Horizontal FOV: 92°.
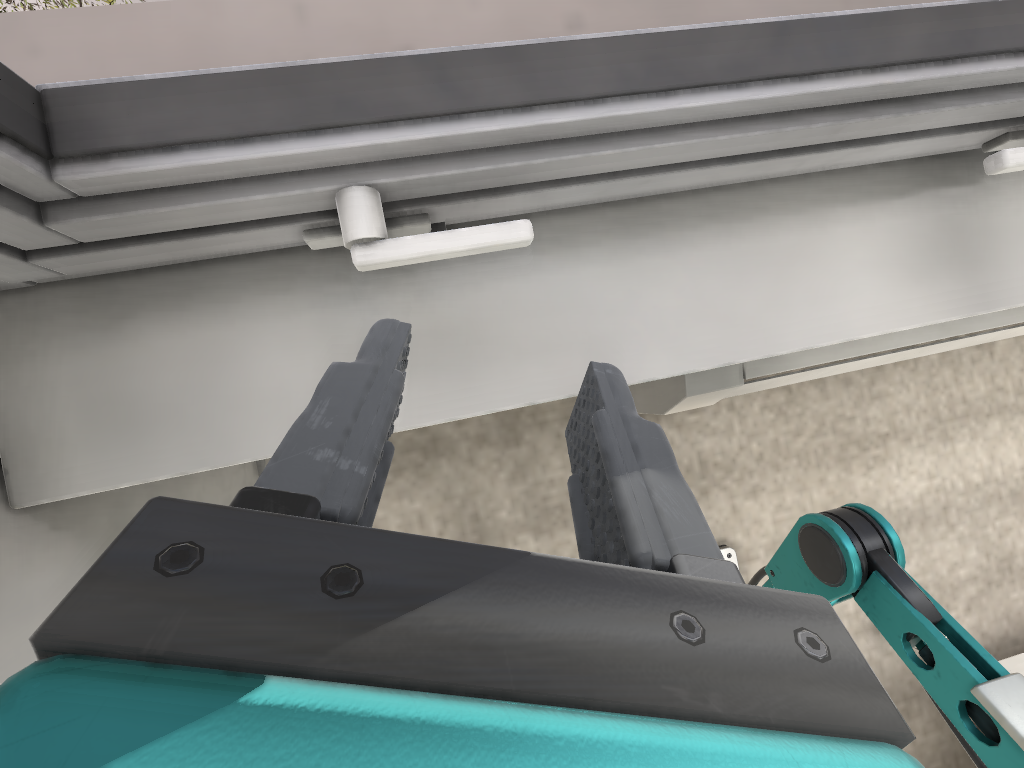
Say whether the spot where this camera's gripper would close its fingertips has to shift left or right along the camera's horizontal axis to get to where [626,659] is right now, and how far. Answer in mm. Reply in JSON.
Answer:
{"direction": "right", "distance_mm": 19}

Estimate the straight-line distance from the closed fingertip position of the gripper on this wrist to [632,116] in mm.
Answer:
174

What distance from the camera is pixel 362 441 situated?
94 millimetres

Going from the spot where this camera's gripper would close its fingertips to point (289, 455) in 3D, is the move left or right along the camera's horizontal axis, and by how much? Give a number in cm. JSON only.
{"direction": "left", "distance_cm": 3.3}

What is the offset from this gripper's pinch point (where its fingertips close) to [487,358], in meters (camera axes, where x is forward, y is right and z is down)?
(0.176, -0.011, -0.016)

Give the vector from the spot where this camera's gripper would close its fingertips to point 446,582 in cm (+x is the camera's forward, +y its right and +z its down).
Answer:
(-9.3, -0.2, 2.5)

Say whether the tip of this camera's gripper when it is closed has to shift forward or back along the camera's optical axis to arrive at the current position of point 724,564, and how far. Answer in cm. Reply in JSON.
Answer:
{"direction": "back", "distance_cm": 6.7}

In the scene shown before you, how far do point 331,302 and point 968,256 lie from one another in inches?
18.80

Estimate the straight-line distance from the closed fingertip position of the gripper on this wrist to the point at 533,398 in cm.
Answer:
18.1

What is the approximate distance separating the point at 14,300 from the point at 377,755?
384 millimetres

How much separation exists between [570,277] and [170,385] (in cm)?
26.2

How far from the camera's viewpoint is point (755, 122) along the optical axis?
0.272m

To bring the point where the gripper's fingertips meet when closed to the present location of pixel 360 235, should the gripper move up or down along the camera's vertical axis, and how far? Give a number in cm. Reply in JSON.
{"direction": "up", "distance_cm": 7.1}

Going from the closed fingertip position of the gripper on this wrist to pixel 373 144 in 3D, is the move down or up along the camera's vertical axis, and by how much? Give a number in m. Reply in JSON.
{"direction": "up", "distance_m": 0.109}

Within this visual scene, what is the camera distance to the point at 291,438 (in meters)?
0.090

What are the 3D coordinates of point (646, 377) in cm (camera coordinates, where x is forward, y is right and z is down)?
(34.4, 9.4, -0.5)

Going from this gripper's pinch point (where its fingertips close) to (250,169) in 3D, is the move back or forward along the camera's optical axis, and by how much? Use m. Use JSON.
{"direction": "forward", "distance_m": 0.073}

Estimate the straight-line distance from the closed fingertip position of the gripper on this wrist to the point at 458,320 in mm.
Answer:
181

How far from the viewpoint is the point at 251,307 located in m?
0.310

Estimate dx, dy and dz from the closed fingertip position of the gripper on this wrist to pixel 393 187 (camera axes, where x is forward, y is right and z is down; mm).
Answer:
(97, -54, -99)
